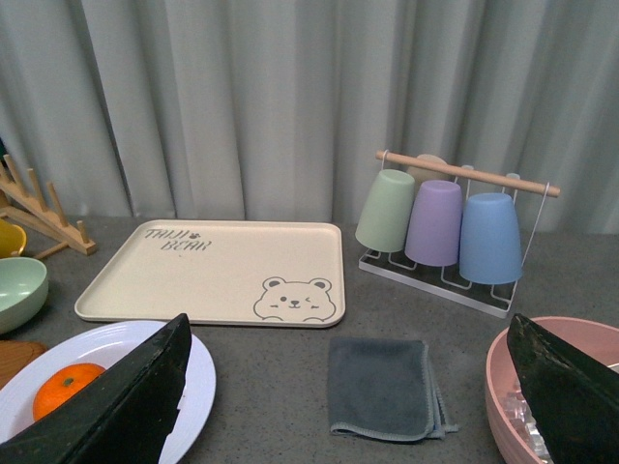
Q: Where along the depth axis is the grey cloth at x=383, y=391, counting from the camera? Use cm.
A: 42.2
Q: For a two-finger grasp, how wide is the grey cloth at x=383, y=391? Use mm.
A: 122
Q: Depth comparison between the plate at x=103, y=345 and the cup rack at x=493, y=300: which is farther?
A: cup rack
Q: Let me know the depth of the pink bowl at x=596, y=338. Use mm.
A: 388
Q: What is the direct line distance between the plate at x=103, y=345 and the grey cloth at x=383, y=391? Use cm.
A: 32.8
